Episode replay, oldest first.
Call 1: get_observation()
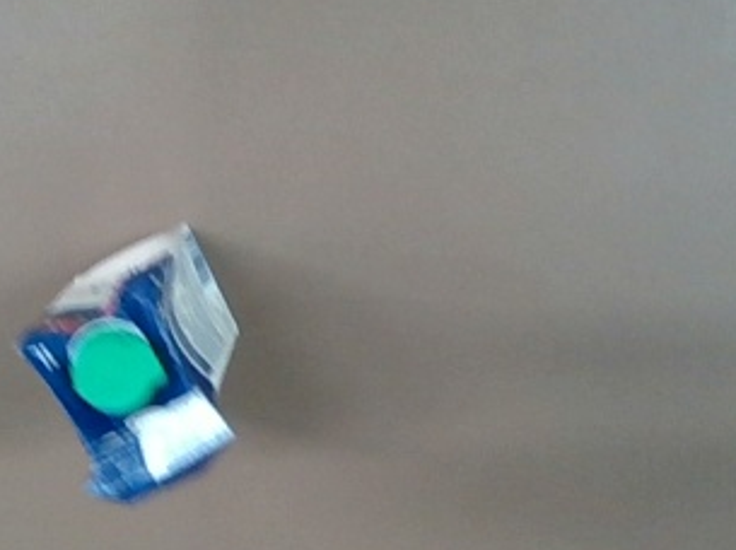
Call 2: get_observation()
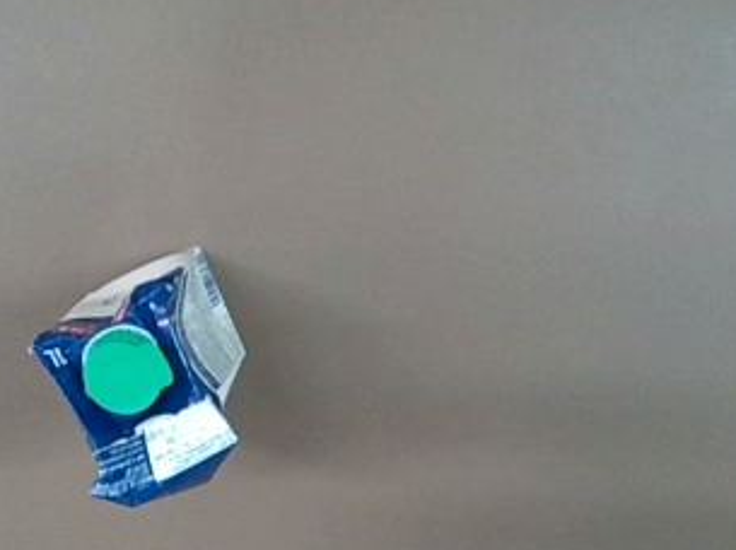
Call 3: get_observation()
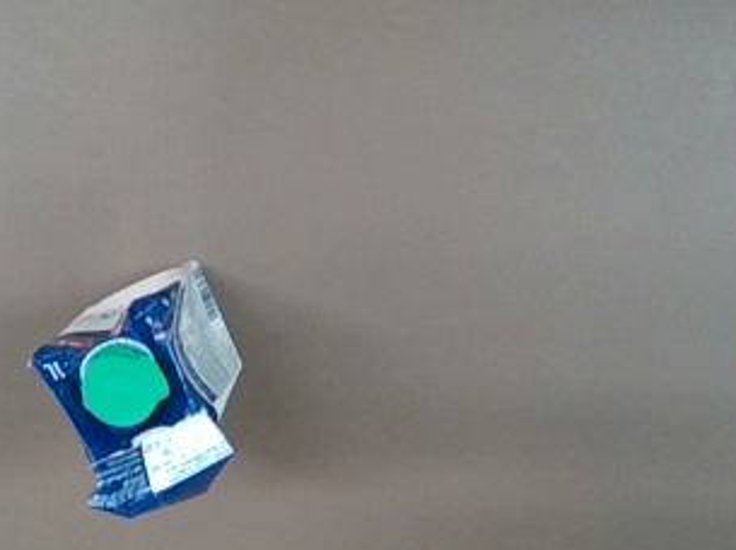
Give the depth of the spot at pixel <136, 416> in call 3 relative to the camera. It's about 0.384m away.
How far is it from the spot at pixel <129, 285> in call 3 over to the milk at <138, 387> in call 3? ~0.171m
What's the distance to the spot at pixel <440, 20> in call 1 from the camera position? 0.531m from the camera.
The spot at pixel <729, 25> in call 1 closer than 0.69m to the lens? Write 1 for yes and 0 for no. 1
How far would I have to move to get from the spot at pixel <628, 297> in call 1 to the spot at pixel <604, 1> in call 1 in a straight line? My estimate is 0.167m.
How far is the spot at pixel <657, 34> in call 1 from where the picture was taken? Depth: 0.546m.
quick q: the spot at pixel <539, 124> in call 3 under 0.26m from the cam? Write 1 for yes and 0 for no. 0
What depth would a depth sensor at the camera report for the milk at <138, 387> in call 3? The camera is 0.384m from the milk at <138, 387> in call 3.
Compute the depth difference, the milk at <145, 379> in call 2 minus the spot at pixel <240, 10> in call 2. -0.156m.
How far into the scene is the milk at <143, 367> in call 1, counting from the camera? It's roughly 0.366m from the lens.
